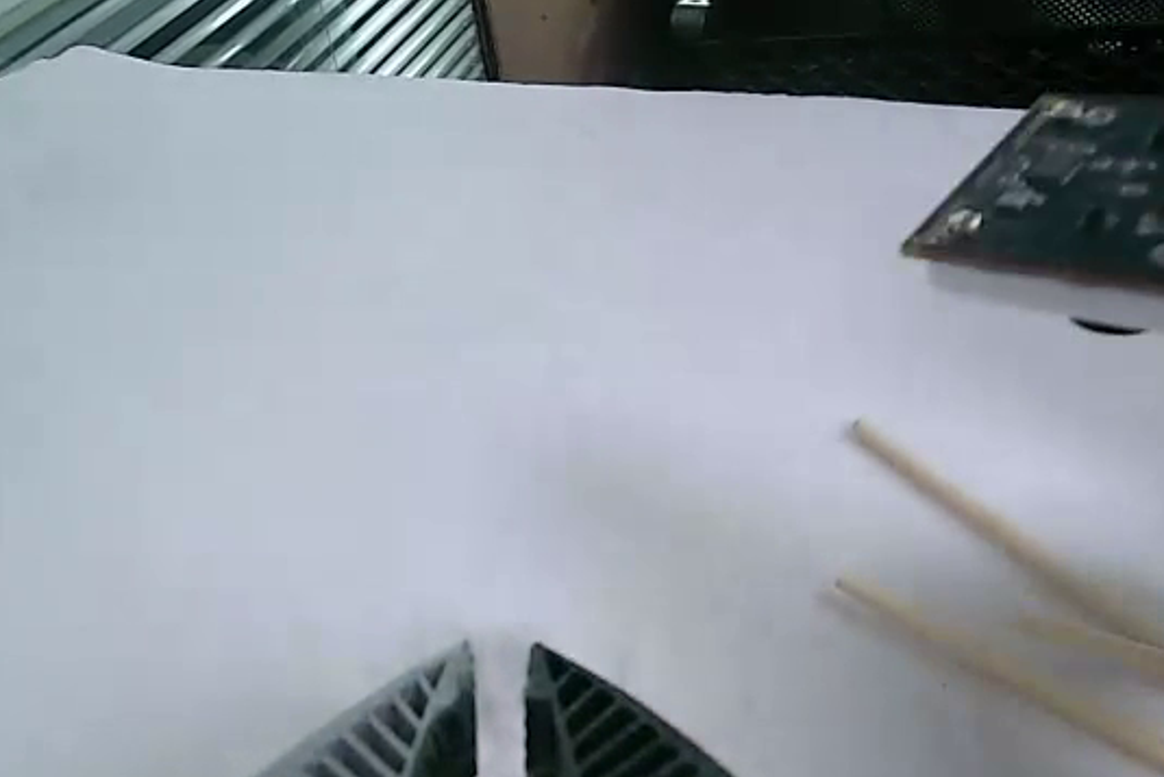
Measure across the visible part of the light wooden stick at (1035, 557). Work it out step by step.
Real size ≈ 9.2 cm
Edges: (853, 426), (1158, 646)
Apparent size = √((1158 − 853)² + (646 − 426)²) = 376 px
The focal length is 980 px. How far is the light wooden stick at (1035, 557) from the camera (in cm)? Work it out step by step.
Depth = focal length × real size ÷ apparent size = 980 × 9.2 ÷ 376 = 24.0 cm
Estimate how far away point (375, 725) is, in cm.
11.4
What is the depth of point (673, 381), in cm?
30.1
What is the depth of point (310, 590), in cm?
25.9
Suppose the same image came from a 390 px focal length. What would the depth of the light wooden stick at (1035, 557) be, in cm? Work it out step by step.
Depth = focal length × real size ÷ apparent size = 390 × 9.2 ÷ 376 = 9.5 cm
